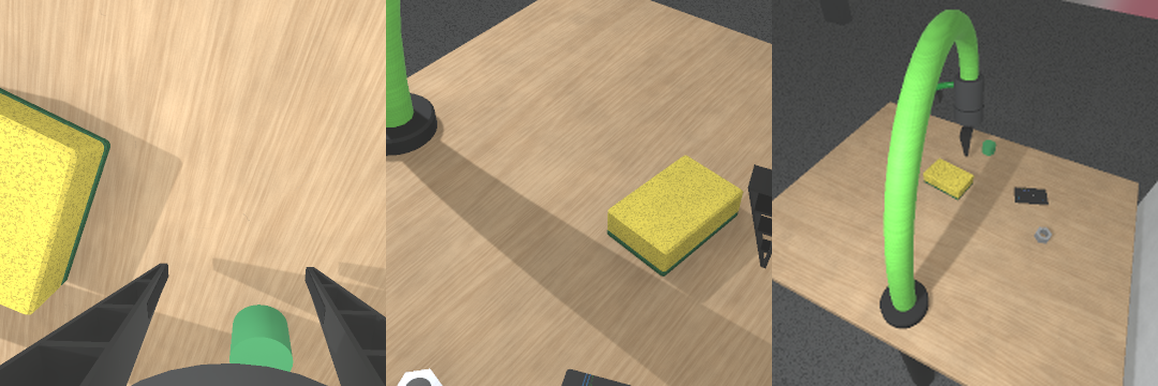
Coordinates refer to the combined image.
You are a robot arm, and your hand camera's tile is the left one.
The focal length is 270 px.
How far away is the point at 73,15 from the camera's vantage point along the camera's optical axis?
0.146 metres

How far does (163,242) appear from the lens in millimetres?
179

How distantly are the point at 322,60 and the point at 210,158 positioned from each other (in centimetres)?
7.6

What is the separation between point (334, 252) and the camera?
0.156m

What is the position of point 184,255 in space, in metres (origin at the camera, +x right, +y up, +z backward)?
(-0.004, -0.042, -0.179)

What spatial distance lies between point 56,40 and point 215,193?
0.378 feet

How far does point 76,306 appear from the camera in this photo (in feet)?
0.698

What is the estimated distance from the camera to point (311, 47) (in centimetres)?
12.5

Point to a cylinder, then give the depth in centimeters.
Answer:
[260, 338], 15.6 centimeters

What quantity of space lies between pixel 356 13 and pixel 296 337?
7.87 inches

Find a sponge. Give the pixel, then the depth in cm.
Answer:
(1, 193), 14.9 cm

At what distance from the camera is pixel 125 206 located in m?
0.176

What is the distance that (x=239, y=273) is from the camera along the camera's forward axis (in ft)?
0.575

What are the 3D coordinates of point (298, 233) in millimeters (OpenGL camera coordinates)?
(65, -25, -157)

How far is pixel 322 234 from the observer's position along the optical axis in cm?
15.4
